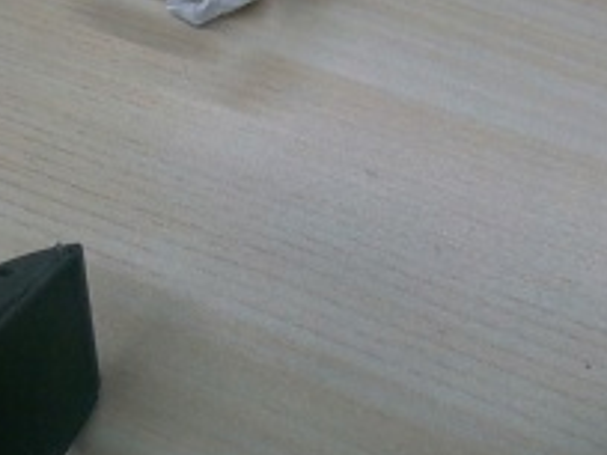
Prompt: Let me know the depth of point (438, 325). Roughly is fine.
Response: 10 centimeters

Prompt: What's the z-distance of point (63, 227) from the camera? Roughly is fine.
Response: 11 centimeters

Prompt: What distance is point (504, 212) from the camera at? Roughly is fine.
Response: 11 centimeters

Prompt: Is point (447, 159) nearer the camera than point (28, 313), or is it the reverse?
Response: point (28, 313)

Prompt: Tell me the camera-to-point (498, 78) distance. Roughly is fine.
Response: 12 centimeters

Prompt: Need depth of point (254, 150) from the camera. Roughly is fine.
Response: 12 centimeters

